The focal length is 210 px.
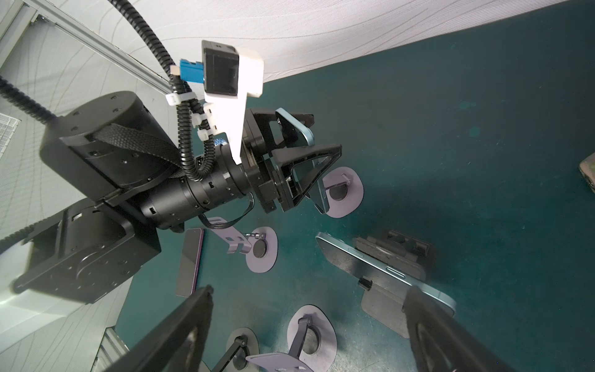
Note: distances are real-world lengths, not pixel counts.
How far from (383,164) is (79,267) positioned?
1.208ft

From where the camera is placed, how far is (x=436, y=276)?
0.876 feet

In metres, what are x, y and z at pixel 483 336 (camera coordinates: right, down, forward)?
(0.193, 0.163, 0.230)

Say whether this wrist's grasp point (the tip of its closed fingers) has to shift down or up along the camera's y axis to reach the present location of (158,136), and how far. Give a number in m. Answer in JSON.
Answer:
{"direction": "up", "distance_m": 0.085}

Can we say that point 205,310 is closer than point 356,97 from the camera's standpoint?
Yes

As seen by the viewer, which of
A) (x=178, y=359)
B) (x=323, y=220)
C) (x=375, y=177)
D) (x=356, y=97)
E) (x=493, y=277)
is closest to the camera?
(x=178, y=359)

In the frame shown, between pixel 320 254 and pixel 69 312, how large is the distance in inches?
11.39

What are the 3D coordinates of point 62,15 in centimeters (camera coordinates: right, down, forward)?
(-61.6, -38.2, 52.0)

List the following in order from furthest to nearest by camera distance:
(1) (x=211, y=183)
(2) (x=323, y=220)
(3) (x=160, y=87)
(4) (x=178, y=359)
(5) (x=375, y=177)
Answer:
(3) (x=160, y=87) > (2) (x=323, y=220) > (5) (x=375, y=177) > (1) (x=211, y=183) > (4) (x=178, y=359)

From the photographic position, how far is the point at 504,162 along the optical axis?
26.6cm

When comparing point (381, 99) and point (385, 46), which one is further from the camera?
point (385, 46)

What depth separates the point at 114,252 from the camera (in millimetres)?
178

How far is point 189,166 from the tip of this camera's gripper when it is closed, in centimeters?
14.4

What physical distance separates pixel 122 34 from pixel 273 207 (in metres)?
0.687

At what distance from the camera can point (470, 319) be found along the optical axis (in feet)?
0.787

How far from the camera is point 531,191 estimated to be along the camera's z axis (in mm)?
245

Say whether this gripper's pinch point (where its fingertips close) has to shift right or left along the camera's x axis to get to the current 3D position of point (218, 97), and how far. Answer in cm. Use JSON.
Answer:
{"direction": "left", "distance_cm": 7.2}

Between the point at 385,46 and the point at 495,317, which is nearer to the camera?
the point at 495,317

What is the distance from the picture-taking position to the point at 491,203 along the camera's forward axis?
0.260m

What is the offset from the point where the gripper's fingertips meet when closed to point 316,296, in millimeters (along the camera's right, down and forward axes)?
(14, 127, 243)

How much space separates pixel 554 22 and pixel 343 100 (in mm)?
307

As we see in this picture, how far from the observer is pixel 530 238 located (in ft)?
0.768

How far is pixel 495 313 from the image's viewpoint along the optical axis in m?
0.231

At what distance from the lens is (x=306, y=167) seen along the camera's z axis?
0.758 feet

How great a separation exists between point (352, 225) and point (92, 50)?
2.709 feet

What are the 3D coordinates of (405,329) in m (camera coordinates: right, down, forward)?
(0.122, 0.177, 0.261)

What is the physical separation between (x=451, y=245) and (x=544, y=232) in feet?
0.293
